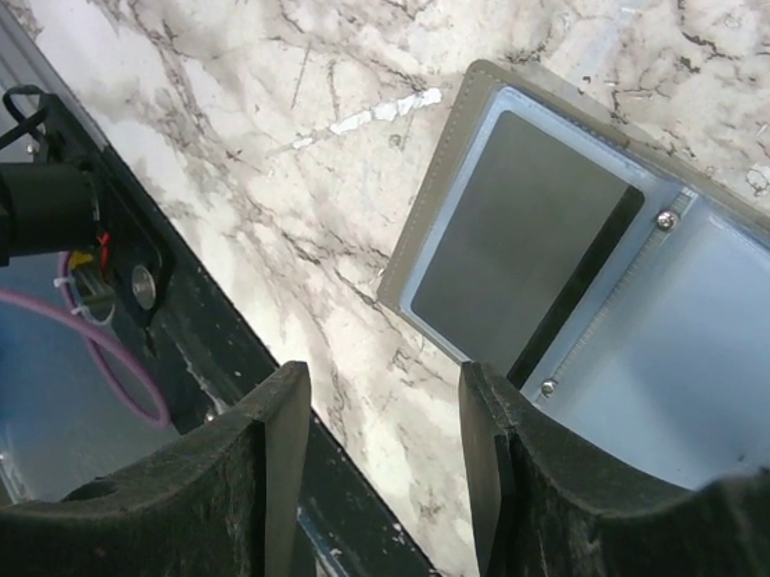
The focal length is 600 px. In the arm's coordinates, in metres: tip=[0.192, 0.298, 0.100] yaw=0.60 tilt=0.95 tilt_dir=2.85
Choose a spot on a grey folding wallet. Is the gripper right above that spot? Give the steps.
Grey folding wallet: pixel (587, 272)
Where the gripper would land: (534, 320)
Offset right in the image ≈ 0.017 m
Offset up in the image ≈ 0.018 m
Image right, in the arm's axes = (cos(yaw), sin(yaw)) = (cos(0.60), sin(0.60)) = (0.825, 0.565)
Image up, in the arm's axes = (-sin(yaw), cos(yaw)) = (-0.565, 0.825)
Move = offset right × image right + offset up × image up = 0.017 × (0.825, 0.565) + 0.018 × (-0.565, 0.825) = (0.004, 0.024) m
Goal = tip + move = (0.192, 0.298) + (0.004, 0.024) = (0.196, 0.322) m
Length of the move = √(0.004² + 0.024²) = 0.024 m
Lined up (within 0.02 m)? 0.024 ≥ 0.02, so no
